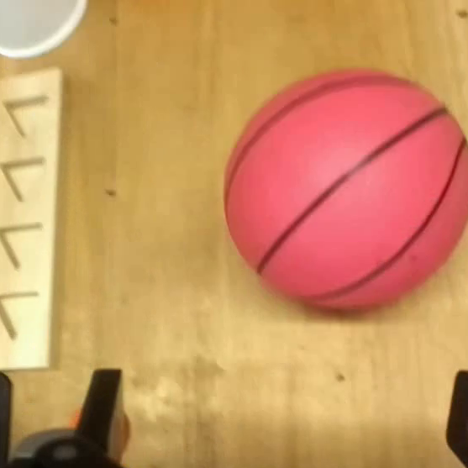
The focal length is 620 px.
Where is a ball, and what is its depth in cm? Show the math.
Position in the image: (350, 173)
Edges: (295, 297), (404, 79)
Apparent size = sqrt((404 - 295)^2 + (297 - 79)^2) = 244 px
True size ≈ 11.0 cm
Depth = focal length * true size / apparent size = 620 * 11.0 / 244 = 28.0 cm
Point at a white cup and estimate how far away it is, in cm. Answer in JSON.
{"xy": [25, 26], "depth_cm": 44.0}
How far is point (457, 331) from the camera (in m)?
0.343
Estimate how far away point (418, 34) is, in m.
0.385
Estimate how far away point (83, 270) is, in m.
0.419
